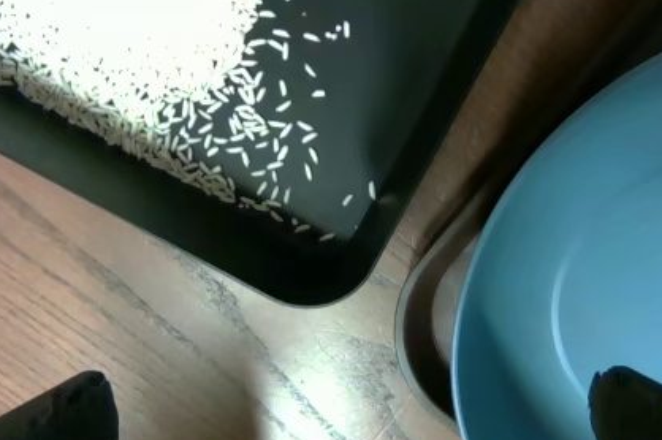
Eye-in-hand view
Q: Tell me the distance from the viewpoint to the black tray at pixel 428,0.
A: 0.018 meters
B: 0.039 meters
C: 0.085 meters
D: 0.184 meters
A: D
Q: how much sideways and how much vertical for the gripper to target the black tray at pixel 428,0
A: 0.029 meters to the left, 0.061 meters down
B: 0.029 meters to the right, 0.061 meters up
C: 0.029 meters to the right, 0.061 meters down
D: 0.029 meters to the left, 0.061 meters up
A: B
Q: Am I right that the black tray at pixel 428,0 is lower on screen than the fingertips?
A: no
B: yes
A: A
